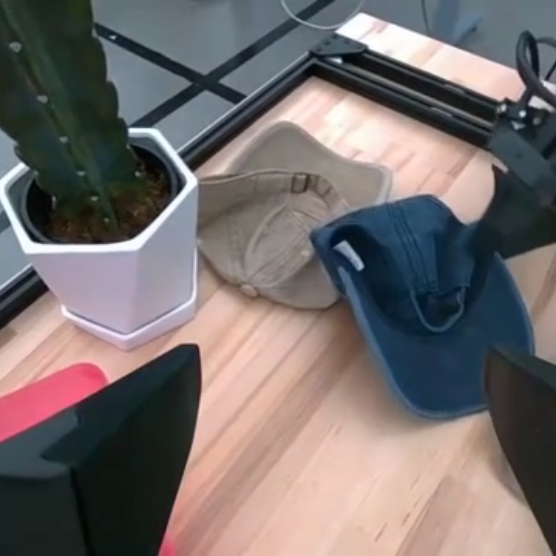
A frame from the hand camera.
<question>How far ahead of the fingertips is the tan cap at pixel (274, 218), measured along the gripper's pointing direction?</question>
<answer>Roughly 42 cm.</answer>
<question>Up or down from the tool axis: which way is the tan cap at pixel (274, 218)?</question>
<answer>Down.</answer>
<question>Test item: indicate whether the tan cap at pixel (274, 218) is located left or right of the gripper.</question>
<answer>Left.</answer>
